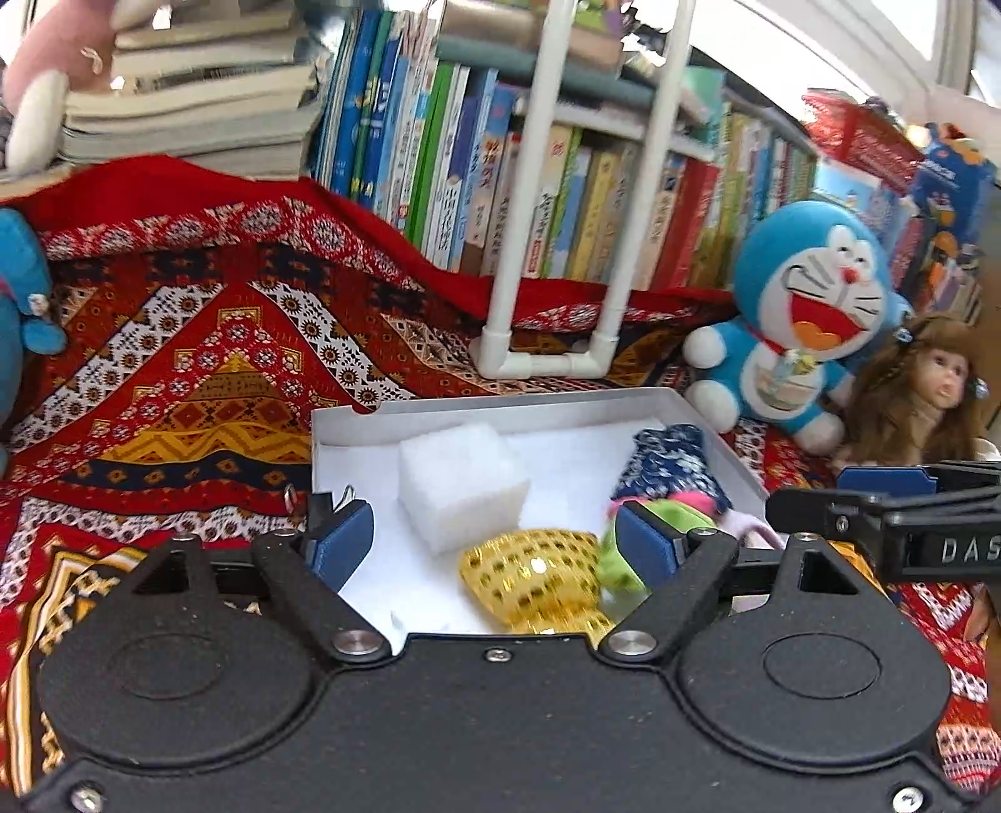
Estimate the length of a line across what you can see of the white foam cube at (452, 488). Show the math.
Actual size ≈ 7.2 cm
Endpoints: (404, 509), (520, 460)
Size in pixels = √((520 - 404)² + (509 - 460)²) = 126 px
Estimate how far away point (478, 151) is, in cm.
33.0
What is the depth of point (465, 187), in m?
0.346
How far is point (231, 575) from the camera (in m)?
0.083
